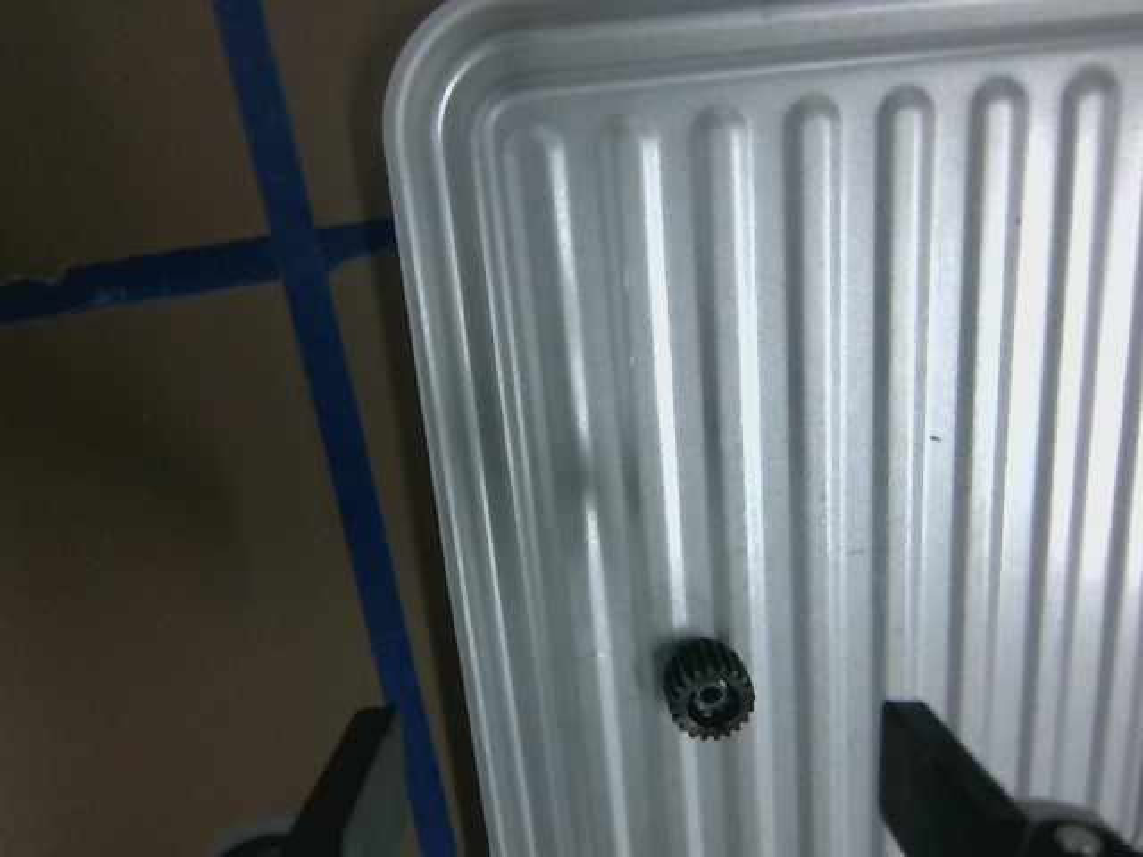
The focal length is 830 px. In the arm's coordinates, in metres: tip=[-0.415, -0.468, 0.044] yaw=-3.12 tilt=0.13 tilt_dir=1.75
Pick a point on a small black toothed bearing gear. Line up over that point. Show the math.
Small black toothed bearing gear: at (708, 688)
Where the gripper would land: (620, 621)
Gap right in the image ≈ 0.022 m
Gap up in the image ≈ -0.016 m
Image right, in the arm's axes = (cos(yaw), sin(yaw)) = (cos(-3.12), sin(-3.12)) = (-1.000, -0.022)
Image up, in the arm's axes = (-sin(yaw), cos(yaw)) = (0.022, -1.000)
Move = gap right × image right + gap up × image up = 0.022 × (-1.000, -0.022) + (-0.016) × (0.022, -1.000) = (-0.022, 0.016) m
Goal = tip + move = (-0.415, -0.468) + (-0.022, 0.016) = (-0.437, -0.452) m
Distance to move = √((-0.022)² + 0.016²) = 0.027 m
Lined up before the move (within 0.02 m)? 0.027 ≥ 0.02, so no
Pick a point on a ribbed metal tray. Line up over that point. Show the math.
Ribbed metal tray: at (775, 290)
Where the gripper would land: (620, 621)
Gap right in the image ≈ 0.035 m
Gap up in the image ≈ 0.081 m
Image right, in the arm's axes = (cos(yaw), sin(yaw)) = (cos(-3.12), sin(-3.12)) = (-1.000, -0.022)
Image up, in the arm's axes = (-sin(yaw), cos(yaw)) = (0.022, -1.000)
Move = gap right × image right + gap up × image up = 0.035 × (-1.000, -0.022) + 0.081 × (0.022, -1.000) = (-0.033, -0.082) m
Goal = tip + move = (-0.415, -0.468) + (-0.033, -0.082) = (-0.448, -0.550) m
Distance to move = √((-0.033)² + (-0.082)²) = 0.088 m
Lined up before the move (within 0.02 m)? 0.088 ≥ 0.02, so no
